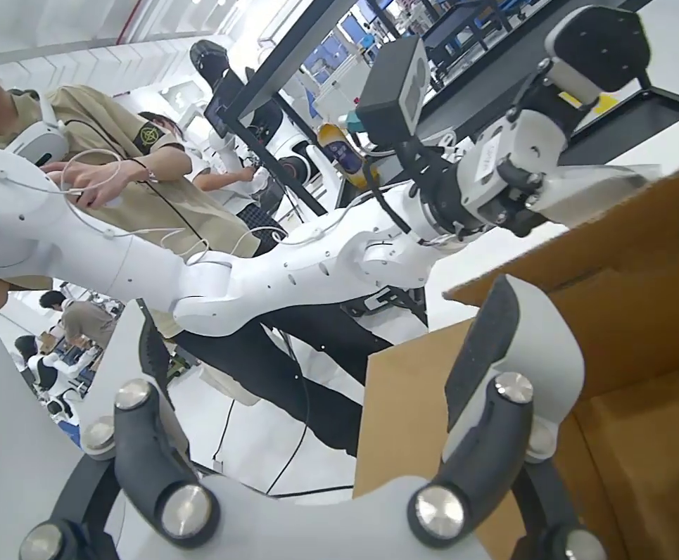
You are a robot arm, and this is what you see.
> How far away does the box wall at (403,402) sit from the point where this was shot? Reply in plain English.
The camera depth at the box wall at (403,402) is 11.1 inches.
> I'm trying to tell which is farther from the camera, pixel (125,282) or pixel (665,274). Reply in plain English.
For pixel (125,282) versus pixel (665,274), the deeper object is pixel (125,282).
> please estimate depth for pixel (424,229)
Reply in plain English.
The camera is separated from pixel (424,229) by 12.0 inches.
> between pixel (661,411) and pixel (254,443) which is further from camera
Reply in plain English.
Between pixel (661,411) and pixel (254,443), the more distant from the lens is pixel (254,443).
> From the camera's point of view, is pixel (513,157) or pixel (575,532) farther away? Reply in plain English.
From the camera's viewpoint, the farther of pixel (575,532) and pixel (513,157) is pixel (513,157).
